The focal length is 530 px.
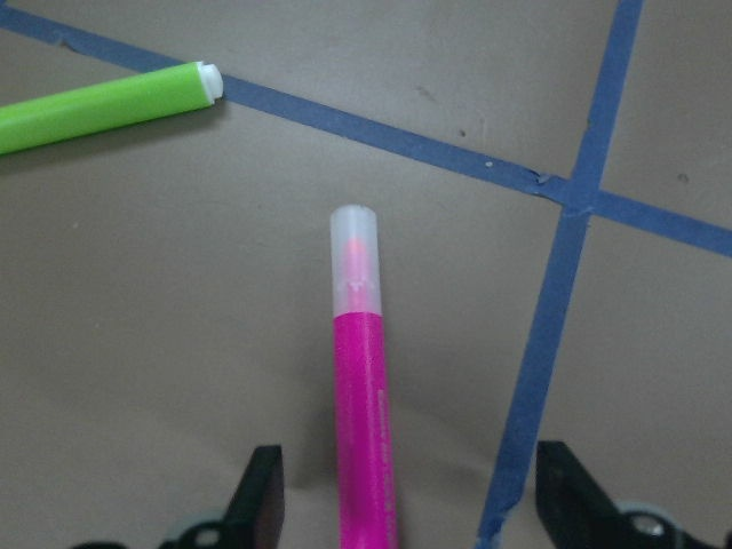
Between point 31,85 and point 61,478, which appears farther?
point 31,85

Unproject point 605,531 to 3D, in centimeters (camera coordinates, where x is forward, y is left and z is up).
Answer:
(10.6, -4.7, -5.1)

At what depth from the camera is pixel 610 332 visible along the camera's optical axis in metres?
0.172

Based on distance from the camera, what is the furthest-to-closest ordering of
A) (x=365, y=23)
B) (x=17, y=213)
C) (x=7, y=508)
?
1. (x=365, y=23)
2. (x=17, y=213)
3. (x=7, y=508)

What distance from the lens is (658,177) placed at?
188mm

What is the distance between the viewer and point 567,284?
0.177 m

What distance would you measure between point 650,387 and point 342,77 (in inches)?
5.97

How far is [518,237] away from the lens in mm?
182

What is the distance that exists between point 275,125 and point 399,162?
1.90 inches

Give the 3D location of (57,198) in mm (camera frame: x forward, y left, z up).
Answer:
(188, 110, 27)

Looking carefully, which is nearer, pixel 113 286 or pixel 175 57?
pixel 113 286

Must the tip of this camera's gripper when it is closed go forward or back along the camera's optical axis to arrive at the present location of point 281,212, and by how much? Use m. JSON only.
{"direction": "forward", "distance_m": 0.026}

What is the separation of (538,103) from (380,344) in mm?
109

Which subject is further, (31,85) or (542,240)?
(31,85)

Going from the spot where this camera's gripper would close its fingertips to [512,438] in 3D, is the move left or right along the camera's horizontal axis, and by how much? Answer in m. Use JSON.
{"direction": "right", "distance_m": 0.032}

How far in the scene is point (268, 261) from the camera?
181mm

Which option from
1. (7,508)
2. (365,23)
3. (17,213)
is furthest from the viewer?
(365,23)

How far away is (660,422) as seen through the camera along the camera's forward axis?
164 mm

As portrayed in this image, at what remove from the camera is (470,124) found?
19.5 centimetres

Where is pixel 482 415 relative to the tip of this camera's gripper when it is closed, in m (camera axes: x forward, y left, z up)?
(0.005, -0.023, 0.014)

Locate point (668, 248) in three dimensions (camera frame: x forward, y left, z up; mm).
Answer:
(180, -102, 9)

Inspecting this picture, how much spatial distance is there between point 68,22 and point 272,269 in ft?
0.445

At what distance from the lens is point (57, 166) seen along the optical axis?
0.192 m

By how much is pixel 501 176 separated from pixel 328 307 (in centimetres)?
7.6

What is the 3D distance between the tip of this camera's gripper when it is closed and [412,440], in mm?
7

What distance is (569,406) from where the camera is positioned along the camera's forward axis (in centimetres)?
16.5
